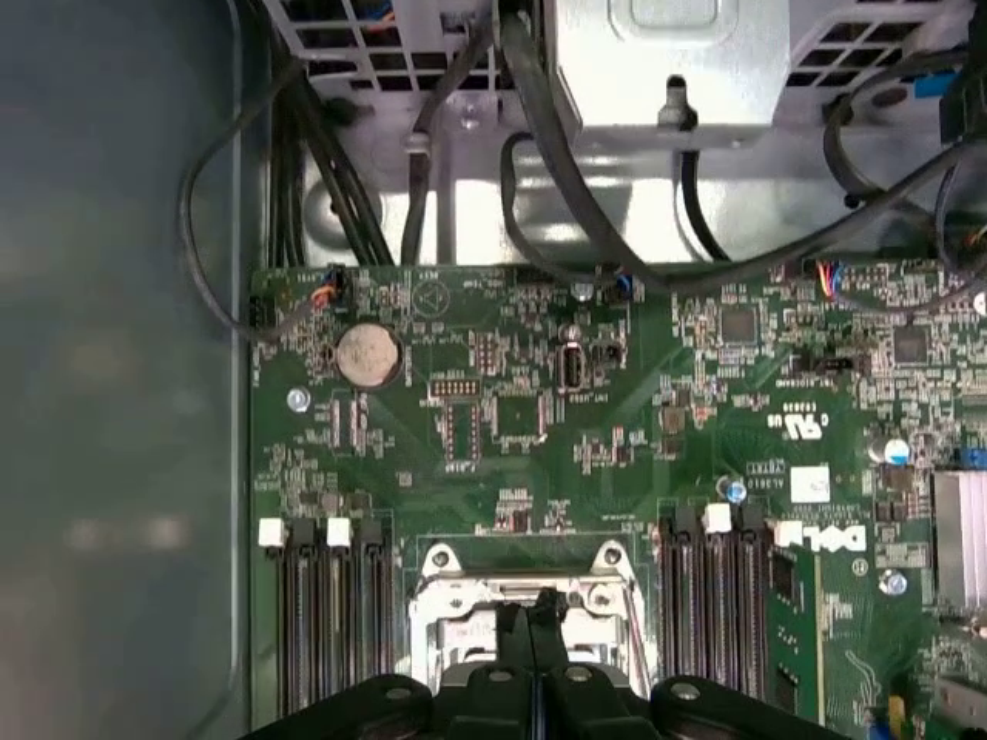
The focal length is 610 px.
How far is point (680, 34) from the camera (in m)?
0.12
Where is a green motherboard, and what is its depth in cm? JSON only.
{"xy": [756, 435], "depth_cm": 20.3}
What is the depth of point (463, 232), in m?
0.22
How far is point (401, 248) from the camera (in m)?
0.22
